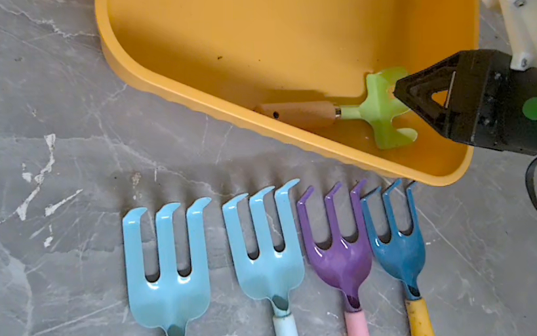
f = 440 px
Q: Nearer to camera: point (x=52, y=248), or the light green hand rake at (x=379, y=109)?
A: point (x=52, y=248)
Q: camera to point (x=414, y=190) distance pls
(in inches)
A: 19.1 in
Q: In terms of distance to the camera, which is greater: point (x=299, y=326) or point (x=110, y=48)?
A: point (x=299, y=326)
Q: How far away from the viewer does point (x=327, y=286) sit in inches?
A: 16.5 in
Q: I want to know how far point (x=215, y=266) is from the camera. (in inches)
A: 14.4 in
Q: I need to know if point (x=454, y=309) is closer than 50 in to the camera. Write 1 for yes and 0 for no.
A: 1
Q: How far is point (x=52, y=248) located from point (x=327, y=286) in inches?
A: 9.5 in
